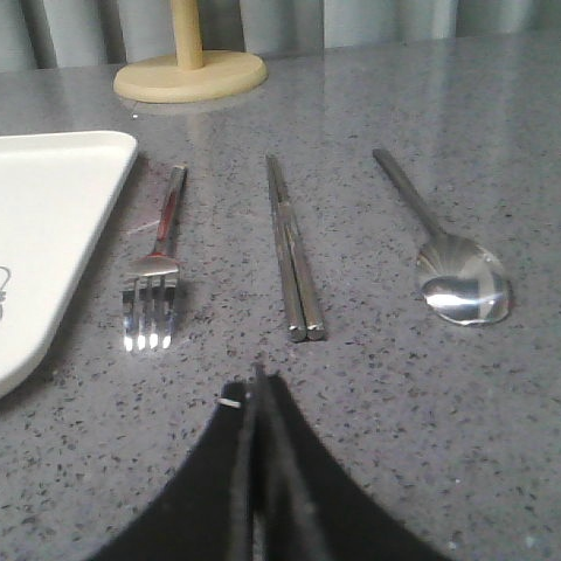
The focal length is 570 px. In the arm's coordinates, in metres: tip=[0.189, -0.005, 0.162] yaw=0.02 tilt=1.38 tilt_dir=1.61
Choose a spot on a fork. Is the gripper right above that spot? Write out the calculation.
Fork: at (154, 277)
Spot straight below the gripper: below the picture
Offset right in the picture ~ -0.048 m
Offset up in the picture ~ 0.128 m
Picture right, in the arm's axes = (cos(yaw), sin(yaw)) = (cos(0.02), sin(0.02)) = (1.000, 0.020)
Picture up, in the arm's axes = (-sin(yaw), cos(yaw)) = (-0.020, 1.000)
Move = offset right * picture right + offset up * picture up = -0.048 * (1.000, 0.020) + 0.128 * (-0.020, 1.000) = (-0.051, 0.127) m
Target = tip + move = (0.189, -0.005) + (-0.051, 0.127) = (0.138, 0.122) m
Distance to move = sqrt((-0.051)**2 + 0.127**2) = 0.137 m
Lined up (within 0.02 m)? 0.137 >= 0.02, so no
